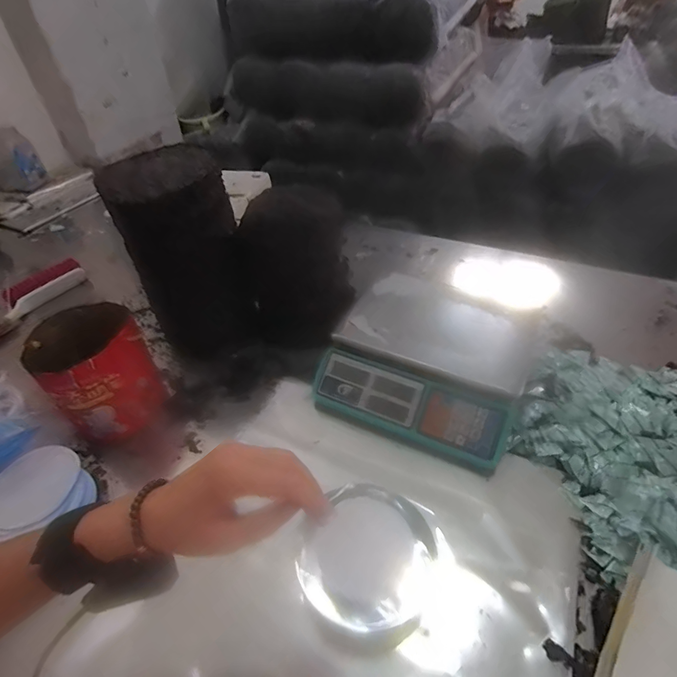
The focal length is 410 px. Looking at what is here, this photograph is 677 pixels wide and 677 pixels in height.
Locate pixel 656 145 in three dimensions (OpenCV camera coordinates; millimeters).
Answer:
(923, -558, 1191)

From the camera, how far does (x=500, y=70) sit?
1672 millimetres

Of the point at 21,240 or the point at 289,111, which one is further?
the point at 289,111

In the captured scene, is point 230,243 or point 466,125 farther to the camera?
point 466,125

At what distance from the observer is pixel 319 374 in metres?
0.724

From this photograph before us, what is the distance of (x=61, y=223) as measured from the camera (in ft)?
4.326

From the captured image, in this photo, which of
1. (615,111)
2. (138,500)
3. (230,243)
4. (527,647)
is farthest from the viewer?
(615,111)

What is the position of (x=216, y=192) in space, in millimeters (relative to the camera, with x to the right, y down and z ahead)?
(-207, -248, 696)

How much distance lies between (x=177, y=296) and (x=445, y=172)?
1.130m

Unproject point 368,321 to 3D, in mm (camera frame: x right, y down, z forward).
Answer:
(55, -31, 737)

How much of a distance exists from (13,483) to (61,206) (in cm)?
106.7

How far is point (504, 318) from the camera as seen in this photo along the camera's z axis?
729 millimetres

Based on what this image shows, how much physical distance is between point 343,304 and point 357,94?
105.1cm

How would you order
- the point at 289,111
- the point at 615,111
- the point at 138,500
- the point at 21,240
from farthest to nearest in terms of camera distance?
the point at 289,111 > the point at 615,111 > the point at 21,240 > the point at 138,500

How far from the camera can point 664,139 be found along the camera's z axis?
123.4 centimetres

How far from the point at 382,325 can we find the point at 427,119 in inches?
44.52

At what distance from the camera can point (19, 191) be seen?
4.352 ft

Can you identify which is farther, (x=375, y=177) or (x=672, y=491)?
(x=375, y=177)

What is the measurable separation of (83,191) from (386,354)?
1.290 meters

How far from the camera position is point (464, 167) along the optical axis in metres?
1.480

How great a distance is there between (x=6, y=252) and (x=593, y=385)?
5.094ft

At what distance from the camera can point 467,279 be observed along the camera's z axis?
102.0cm

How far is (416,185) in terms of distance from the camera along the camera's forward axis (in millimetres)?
1589
